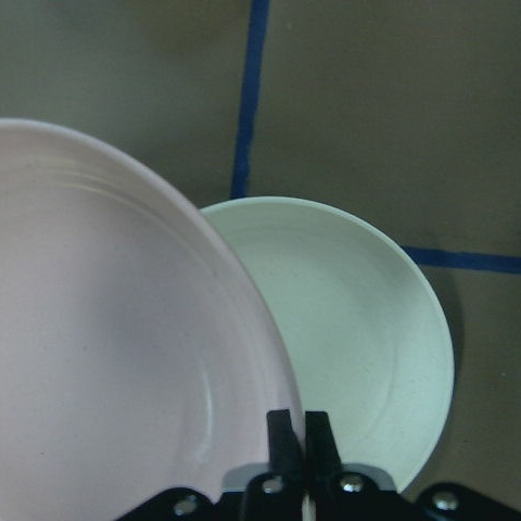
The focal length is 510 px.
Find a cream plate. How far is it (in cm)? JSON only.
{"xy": [357, 312], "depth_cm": 29.3}
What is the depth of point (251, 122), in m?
0.288
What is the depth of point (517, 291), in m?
0.298
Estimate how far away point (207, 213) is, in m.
0.271
